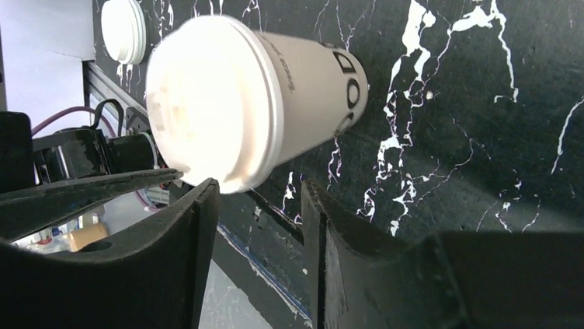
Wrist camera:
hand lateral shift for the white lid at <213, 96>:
left 19 mm
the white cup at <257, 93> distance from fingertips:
40 mm
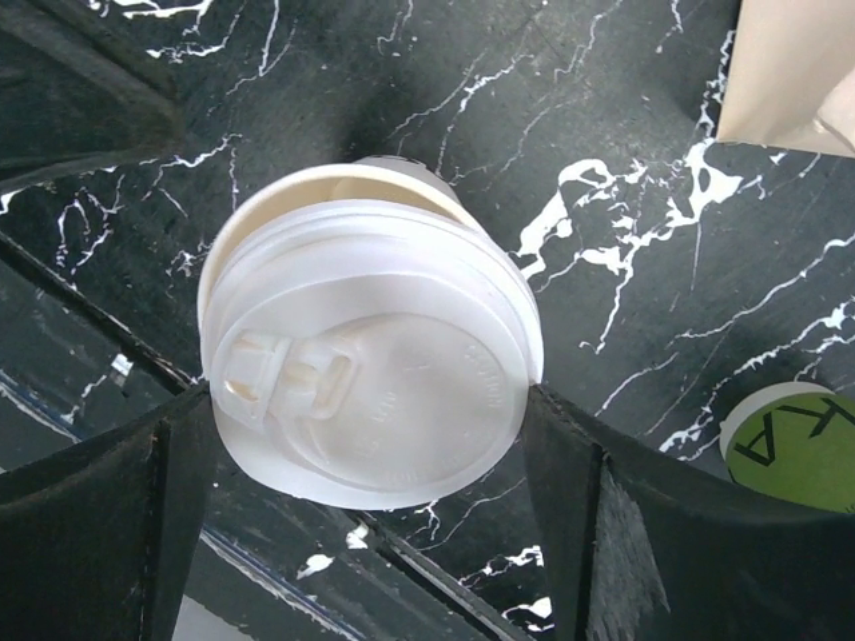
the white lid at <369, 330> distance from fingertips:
25 mm
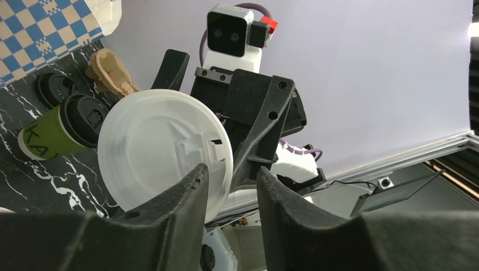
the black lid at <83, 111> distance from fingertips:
307 mm
